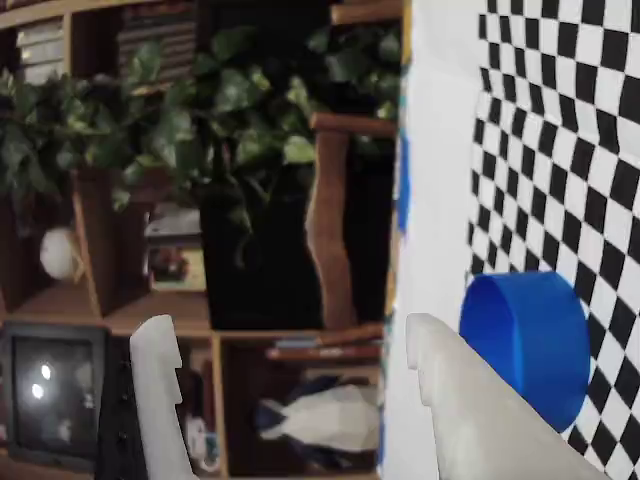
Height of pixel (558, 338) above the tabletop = 1.6 cm
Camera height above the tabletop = 15.3 cm
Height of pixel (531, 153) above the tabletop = 0.0 cm
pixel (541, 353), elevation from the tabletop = 2.8 cm
